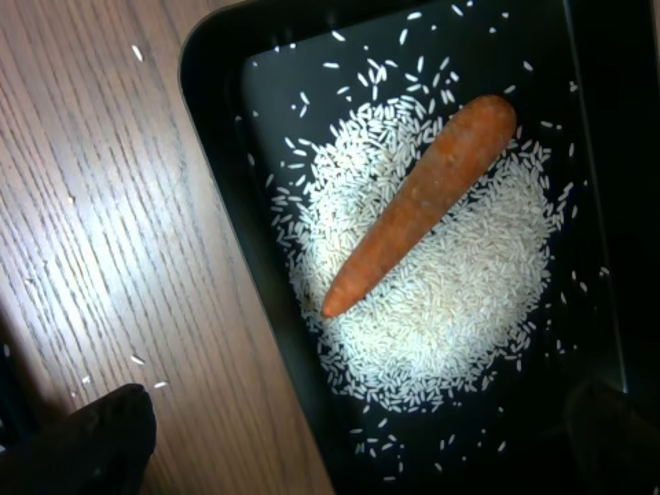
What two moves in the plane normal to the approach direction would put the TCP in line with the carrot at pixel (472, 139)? right: 50 millimeters / up: 29 millimeters
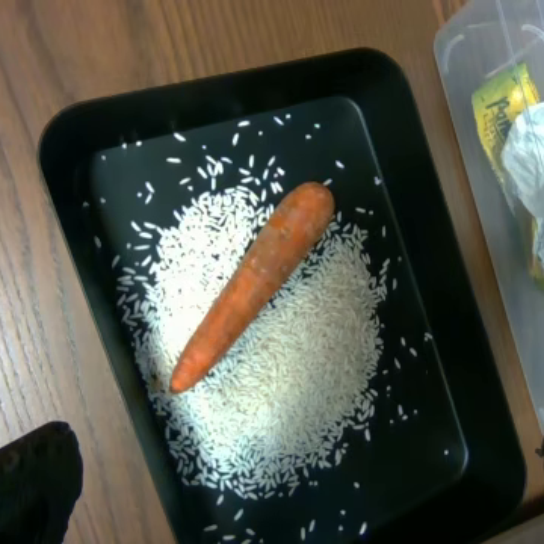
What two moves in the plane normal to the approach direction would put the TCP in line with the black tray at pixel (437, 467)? right: 80 millimeters / down: 170 millimeters
